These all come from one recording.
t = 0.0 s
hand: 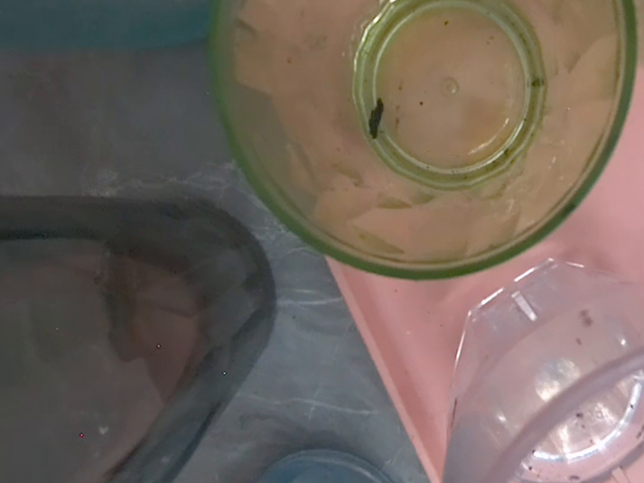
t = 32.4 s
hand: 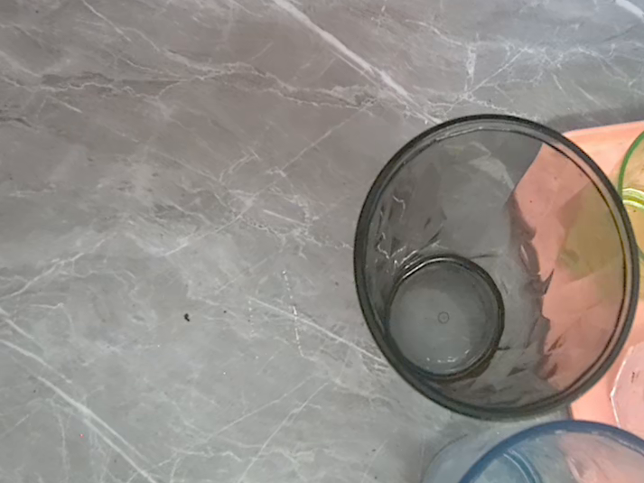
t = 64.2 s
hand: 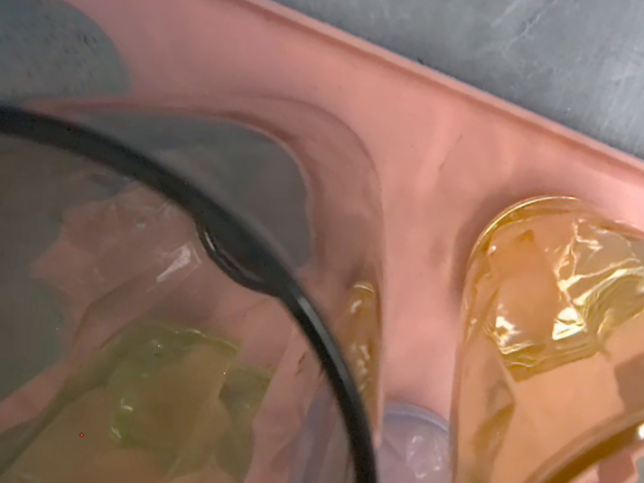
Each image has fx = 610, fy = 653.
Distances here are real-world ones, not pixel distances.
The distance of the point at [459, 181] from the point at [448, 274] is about 3.1 cm.
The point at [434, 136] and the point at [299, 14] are 5.4 cm apart.
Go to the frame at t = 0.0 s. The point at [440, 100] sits 17.3 cm from the camera.
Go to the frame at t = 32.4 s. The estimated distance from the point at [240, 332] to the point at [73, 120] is 13.1 cm.
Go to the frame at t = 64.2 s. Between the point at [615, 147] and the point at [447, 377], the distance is 9.8 cm.
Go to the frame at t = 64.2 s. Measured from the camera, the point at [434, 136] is 19.7 cm away.
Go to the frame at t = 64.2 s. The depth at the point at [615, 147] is 19.0 cm.
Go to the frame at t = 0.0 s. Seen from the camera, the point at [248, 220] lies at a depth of 20.3 cm.
